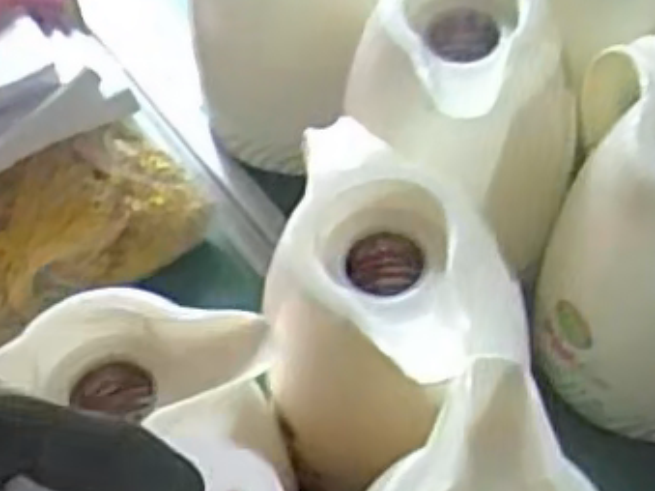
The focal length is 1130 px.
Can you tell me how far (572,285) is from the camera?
0.622m

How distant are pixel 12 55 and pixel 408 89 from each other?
0.254 m

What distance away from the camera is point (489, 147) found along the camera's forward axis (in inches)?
24.32

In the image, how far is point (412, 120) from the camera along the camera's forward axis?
627 mm

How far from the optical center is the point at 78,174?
712mm

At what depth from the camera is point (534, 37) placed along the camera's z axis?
59.5 cm

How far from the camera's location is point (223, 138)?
787 mm

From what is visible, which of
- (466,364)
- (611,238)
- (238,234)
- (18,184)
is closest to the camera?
(466,364)

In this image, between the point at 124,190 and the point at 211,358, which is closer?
the point at 211,358

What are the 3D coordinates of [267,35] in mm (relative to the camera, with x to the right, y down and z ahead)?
(-38, -133, 724)

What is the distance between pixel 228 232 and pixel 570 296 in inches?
10.02

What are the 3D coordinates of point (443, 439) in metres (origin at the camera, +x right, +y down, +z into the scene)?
(0.048, 0.081, 0.469)

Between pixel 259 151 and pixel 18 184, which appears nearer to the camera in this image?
pixel 18 184

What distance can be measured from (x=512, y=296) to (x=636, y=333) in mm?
85

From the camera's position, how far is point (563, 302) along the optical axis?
632 millimetres

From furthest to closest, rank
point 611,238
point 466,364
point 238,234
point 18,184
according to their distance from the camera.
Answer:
point 238,234
point 18,184
point 611,238
point 466,364

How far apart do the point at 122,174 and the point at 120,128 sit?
0.038 metres

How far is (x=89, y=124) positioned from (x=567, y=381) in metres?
0.338

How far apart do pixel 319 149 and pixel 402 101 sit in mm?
84

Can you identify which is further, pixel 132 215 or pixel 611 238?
pixel 132 215

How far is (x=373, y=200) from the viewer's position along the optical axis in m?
0.541

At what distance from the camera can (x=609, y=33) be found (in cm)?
66.0

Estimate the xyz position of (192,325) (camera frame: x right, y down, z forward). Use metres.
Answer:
(-0.060, 0.036, 0.500)
